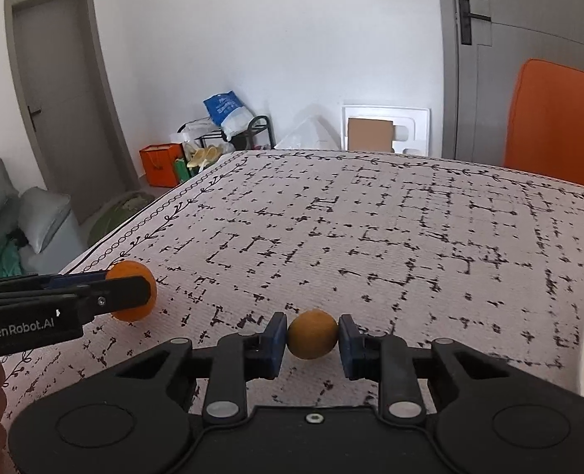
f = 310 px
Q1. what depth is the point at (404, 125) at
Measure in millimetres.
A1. The distance from the camera to the point at (404, 125) is 1444 mm.

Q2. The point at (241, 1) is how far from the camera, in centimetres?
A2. The point at (241, 1) sits 141.3 cm from the camera.

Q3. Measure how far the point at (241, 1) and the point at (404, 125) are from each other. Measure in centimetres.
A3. Going straight from the point at (241, 1) to the point at (404, 125) covers 119.8 cm.

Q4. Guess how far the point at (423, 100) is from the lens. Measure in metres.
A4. The distance between the lens and the point at (423, 100) is 1.347 m.

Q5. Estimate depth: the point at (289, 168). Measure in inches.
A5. The camera sees the point at (289, 168) at a depth of 15.7 in.

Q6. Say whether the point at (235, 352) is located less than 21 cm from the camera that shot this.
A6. yep

